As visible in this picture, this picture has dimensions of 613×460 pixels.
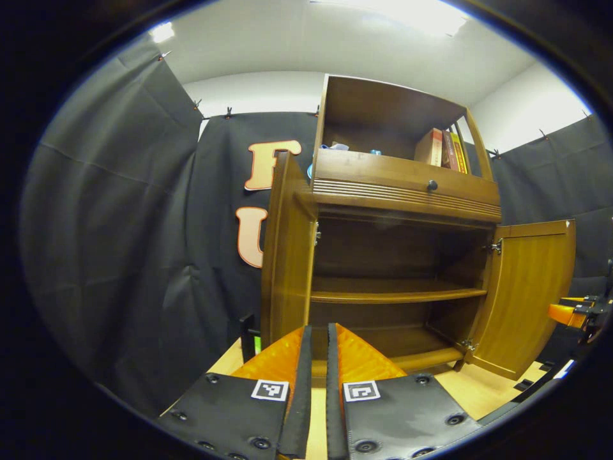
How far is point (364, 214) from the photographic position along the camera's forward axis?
444mm

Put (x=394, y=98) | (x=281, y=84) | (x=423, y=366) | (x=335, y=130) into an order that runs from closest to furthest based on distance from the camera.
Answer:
(x=423, y=366)
(x=394, y=98)
(x=335, y=130)
(x=281, y=84)

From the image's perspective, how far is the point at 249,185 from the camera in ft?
3.159

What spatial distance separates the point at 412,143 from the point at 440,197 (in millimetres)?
578

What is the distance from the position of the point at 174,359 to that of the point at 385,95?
1.580m

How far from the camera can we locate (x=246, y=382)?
6.1cm

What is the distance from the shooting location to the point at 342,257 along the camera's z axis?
764mm

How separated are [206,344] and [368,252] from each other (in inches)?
37.99

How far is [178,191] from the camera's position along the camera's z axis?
809mm

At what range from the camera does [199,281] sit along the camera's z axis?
87.9 centimetres

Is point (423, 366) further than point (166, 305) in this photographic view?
No

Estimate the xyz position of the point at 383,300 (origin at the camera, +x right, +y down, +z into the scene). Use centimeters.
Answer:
(17.4, 18.4, 41.9)

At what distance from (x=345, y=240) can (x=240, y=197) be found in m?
0.567

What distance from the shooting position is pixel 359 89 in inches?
23.83

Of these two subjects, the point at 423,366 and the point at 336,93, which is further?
the point at 336,93

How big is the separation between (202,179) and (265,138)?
424mm

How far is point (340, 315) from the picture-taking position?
2.555ft

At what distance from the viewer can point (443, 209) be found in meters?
0.417

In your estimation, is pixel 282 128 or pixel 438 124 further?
pixel 282 128

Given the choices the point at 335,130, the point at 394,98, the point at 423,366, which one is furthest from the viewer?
the point at 335,130

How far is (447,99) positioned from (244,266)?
1.290 m

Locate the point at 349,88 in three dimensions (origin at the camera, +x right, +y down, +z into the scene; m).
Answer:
(0.155, -0.633, 0.607)

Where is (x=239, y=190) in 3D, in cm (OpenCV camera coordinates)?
(-33.6, -22.3, 97.1)
